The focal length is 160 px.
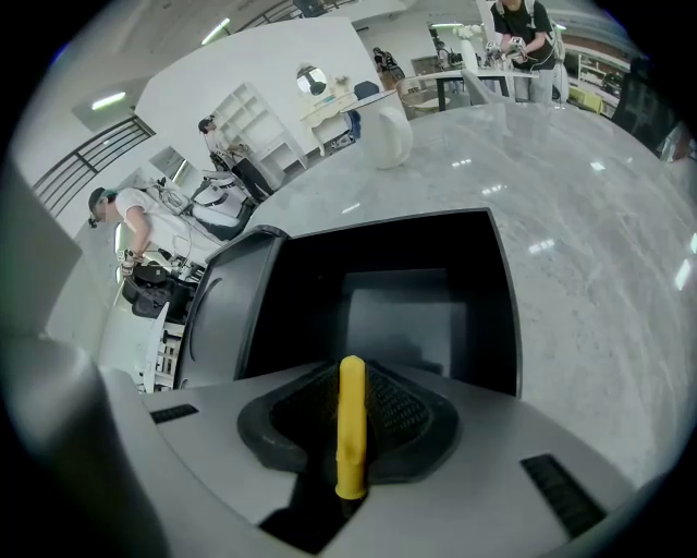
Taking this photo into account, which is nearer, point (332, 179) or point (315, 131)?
point (332, 179)

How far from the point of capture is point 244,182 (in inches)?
87.71

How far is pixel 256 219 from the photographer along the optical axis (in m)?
0.366

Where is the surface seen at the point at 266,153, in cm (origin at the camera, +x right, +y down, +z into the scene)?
(-149.7, -223.1, 226.9)

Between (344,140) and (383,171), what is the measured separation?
309.5cm

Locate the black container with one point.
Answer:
[398, 317]

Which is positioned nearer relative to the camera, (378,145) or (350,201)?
(378,145)

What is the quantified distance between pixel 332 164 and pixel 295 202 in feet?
0.339

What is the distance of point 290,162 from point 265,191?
108.5cm

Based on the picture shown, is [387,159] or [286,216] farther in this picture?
[286,216]

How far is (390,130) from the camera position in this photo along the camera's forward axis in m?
0.140

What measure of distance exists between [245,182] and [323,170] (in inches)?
117.12

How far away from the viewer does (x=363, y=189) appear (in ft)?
0.689

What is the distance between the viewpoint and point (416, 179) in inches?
6.85

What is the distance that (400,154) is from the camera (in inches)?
6.87

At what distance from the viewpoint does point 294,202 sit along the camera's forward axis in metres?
0.292

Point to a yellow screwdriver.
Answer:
(351, 437)

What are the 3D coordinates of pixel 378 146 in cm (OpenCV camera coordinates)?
(3.2, -16.0, 16.4)

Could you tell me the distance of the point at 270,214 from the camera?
329 millimetres
